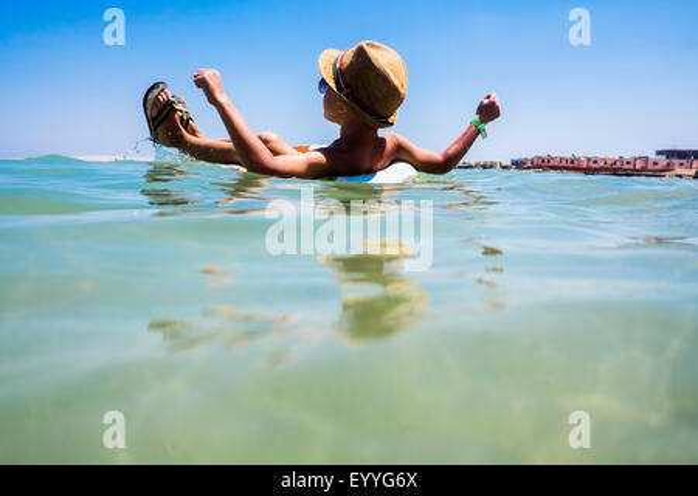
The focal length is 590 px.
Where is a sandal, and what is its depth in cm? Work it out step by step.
Pixel: (165, 110)
Edges: (143, 95), (188, 126)
Apparent size = √((188 - 143)² + (126 - 95)²) = 55 px
Actual size ≈ 15.8 cm
Distance from the camera = focal length · actual size / apparent size = 590 · 15.8 / 55 = 169.5 cm
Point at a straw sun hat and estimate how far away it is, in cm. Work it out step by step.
Pixel: (366, 81)
Edges: (331, 48), (399, 106)
Apparent size = √((399 - 331)² + (106 - 48)²) = 89 px
Actual size ≈ 23.3 cm
Distance from the camera = focal length · actual size / apparent size = 590 · 23.3 / 89 = 154.5 cm
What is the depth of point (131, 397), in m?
0.611
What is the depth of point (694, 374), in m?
0.650
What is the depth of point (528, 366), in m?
0.649
